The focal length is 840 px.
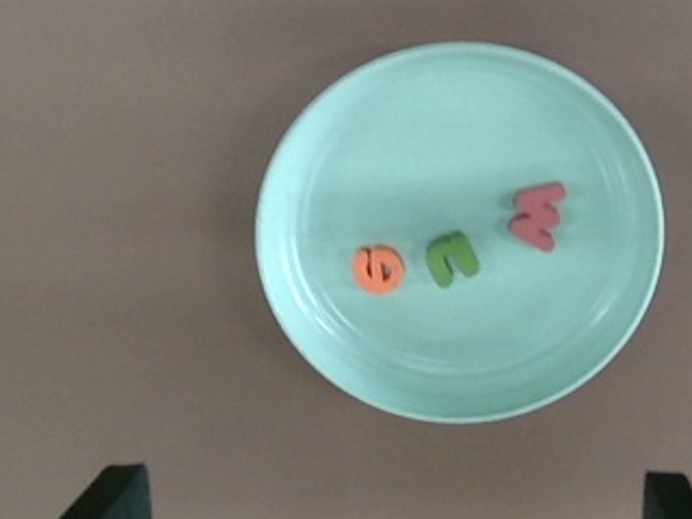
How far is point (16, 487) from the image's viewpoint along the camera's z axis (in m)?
0.520

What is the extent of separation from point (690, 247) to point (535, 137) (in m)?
0.104

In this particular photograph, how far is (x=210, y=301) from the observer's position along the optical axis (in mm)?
461

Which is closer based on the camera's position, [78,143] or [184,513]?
[78,143]

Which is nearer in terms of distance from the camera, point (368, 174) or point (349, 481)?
point (368, 174)

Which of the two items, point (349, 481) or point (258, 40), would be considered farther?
point (349, 481)

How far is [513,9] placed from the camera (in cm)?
38.3

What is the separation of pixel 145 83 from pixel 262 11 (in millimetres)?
69

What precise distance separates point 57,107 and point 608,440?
1.121 ft

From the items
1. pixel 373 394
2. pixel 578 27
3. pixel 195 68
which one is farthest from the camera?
pixel 373 394

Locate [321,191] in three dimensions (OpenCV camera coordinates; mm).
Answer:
(-11, -34, 421)

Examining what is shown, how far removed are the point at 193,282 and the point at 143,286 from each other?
0.027 metres

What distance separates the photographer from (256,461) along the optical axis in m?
0.497

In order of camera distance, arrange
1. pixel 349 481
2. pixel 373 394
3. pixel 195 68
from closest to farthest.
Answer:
pixel 195 68
pixel 373 394
pixel 349 481

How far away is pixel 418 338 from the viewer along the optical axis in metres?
0.447

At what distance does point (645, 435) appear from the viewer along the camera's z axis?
0.463 m

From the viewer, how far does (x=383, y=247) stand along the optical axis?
0.431 metres

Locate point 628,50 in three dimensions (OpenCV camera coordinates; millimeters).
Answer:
(136, -101, 384)

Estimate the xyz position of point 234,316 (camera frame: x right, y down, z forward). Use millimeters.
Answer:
(-58, 30, 463)

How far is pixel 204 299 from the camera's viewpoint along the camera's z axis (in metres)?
0.461

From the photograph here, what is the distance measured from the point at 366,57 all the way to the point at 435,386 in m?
0.175

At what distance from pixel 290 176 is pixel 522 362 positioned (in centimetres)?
15.5

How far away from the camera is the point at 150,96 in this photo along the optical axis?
1.380 ft
